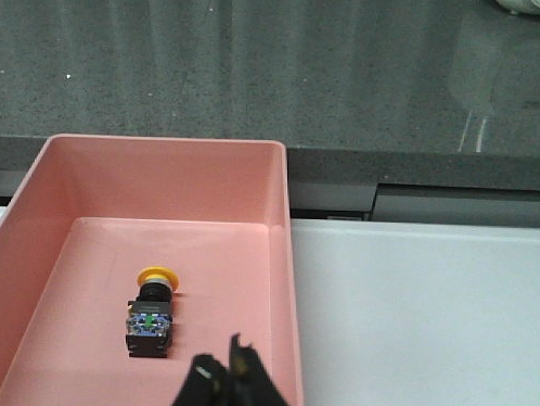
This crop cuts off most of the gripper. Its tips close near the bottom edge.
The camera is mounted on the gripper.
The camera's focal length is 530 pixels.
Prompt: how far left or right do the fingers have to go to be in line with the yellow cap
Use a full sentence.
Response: The lateral move that lines the hand up with the yellow cap is 2.6 inches to the left.

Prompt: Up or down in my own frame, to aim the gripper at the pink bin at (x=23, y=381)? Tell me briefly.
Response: Move down.

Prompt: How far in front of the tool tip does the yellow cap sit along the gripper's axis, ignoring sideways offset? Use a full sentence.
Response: Along the gripper's pointing direction, the yellow cap lies ahead of the fingertips by 13.8 inches.

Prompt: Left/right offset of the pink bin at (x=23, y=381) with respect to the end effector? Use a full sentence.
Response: To be in line with the pink bin, the fingertips should slide 6.4 inches to the left.

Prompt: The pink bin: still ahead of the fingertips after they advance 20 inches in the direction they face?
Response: no

